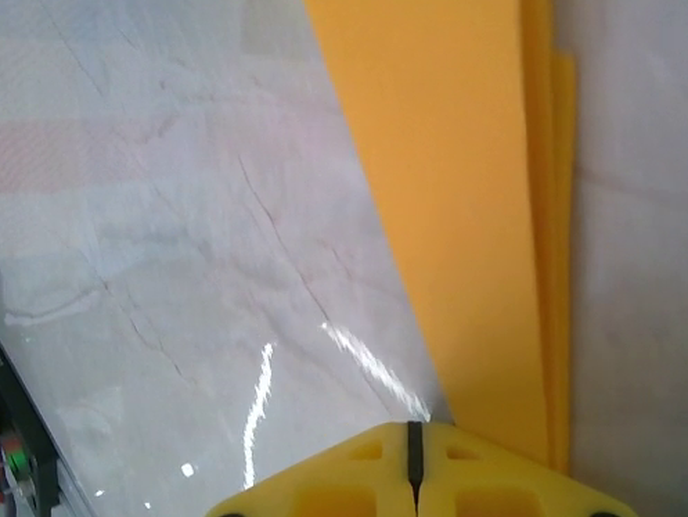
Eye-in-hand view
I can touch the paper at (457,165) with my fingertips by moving 0.2 in to the right, 2.0 in up and 0.0 in forward.
